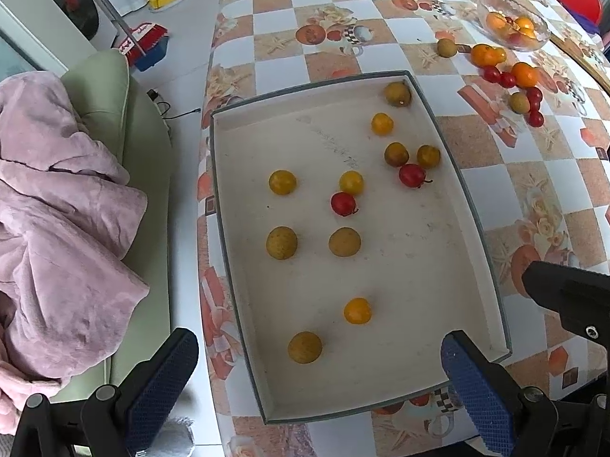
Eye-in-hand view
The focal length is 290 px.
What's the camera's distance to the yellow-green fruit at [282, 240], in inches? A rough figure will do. 9 in.
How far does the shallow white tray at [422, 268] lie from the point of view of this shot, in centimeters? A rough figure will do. 24 cm.
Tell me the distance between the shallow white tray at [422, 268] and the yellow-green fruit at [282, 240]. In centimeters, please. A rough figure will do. 12 cm.
